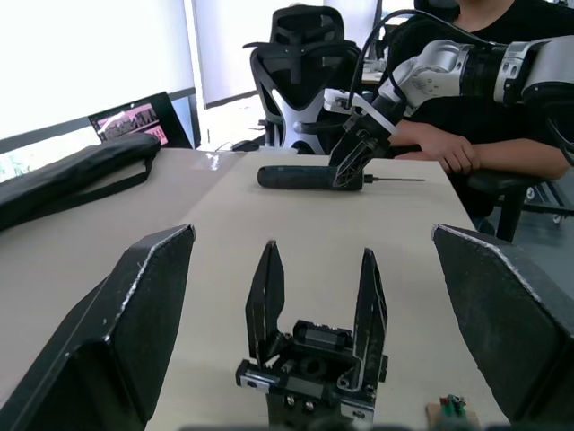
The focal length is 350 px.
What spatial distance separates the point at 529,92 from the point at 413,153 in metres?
0.530

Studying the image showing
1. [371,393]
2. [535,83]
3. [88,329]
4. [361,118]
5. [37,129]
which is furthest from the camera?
[37,129]

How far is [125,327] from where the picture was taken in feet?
0.203

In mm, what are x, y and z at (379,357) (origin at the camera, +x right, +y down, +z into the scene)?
(47, 71, 175)

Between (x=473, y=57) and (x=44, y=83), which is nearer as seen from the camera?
(x=473, y=57)

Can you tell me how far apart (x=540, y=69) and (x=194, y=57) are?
1344mm

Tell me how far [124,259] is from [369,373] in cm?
15.0

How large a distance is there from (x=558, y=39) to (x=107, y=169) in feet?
2.137

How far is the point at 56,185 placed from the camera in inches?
21.35

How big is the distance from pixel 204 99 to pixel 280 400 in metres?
1.522

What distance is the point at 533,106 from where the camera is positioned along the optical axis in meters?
0.352

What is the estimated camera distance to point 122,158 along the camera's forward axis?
647mm

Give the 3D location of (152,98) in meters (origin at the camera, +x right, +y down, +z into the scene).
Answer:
(-0.404, -0.352, 1.059)

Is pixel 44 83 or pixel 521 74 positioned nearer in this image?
pixel 521 74

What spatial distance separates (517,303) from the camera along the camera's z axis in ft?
0.218

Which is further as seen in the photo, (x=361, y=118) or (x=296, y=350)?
(x=361, y=118)

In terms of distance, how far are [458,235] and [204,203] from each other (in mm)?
514

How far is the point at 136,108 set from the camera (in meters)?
0.997

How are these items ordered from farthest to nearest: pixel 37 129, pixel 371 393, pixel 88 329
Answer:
pixel 37 129 > pixel 371 393 > pixel 88 329

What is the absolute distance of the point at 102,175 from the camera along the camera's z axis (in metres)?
0.616

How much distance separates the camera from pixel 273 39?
129.0cm

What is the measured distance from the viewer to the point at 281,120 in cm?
151.3

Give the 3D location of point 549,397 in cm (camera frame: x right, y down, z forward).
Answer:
(4.6, 3.2, 6.1)
